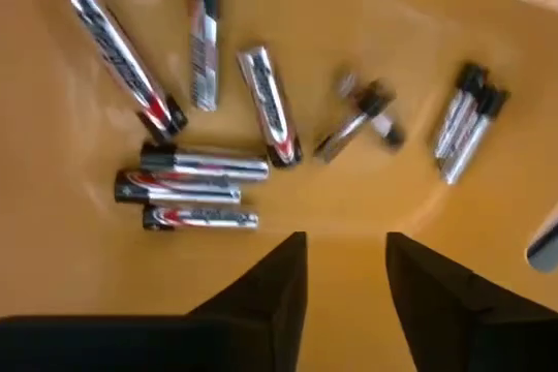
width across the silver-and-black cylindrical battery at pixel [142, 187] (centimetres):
1
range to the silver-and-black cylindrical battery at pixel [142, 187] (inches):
5
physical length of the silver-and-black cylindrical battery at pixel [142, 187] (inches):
2
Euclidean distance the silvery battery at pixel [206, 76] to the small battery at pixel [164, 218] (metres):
0.06
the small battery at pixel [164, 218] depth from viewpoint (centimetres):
14
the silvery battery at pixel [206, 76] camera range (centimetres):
12
